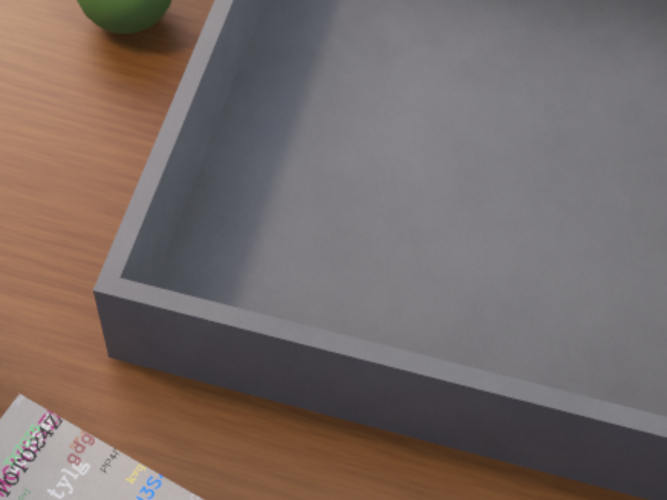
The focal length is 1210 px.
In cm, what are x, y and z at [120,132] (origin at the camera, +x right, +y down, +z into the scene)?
(-8.8, -4.9, 49.6)

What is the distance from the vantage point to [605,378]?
44.6cm

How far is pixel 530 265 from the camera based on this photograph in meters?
0.469

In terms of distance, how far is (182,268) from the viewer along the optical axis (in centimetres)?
46.0

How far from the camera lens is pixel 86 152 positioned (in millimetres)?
490

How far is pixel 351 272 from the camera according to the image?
463 millimetres

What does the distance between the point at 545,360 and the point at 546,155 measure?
9.3 cm

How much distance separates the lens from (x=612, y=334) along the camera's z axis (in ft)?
1.495

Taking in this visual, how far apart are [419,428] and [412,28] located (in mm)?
191

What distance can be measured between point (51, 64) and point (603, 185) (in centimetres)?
23.7

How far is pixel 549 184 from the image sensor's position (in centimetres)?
49.0

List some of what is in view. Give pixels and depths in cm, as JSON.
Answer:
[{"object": "bin", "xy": [510, 170], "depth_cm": 49.2}]

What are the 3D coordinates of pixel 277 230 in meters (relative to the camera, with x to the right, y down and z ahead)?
(-0.022, -0.008, 0.472)

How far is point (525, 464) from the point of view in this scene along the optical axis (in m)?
0.427
